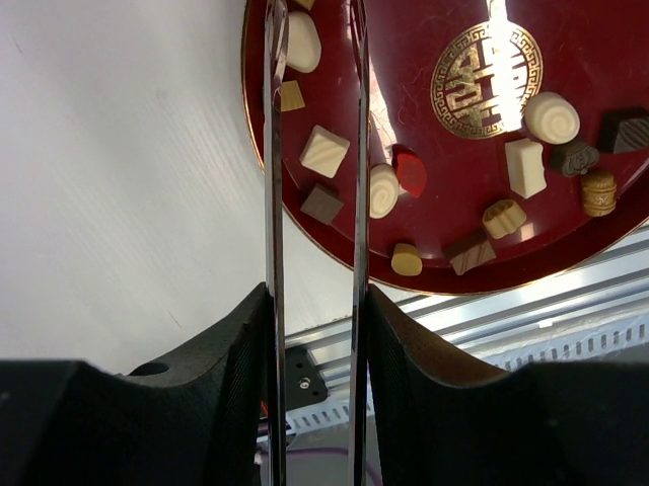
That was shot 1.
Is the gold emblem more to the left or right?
right
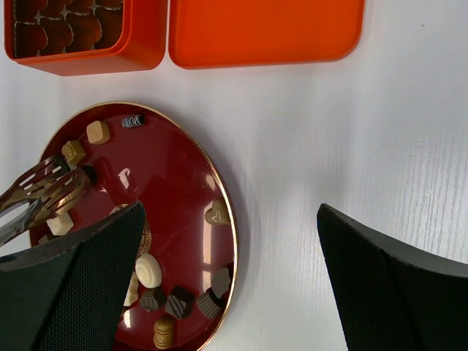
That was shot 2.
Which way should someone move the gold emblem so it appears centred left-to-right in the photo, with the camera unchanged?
right
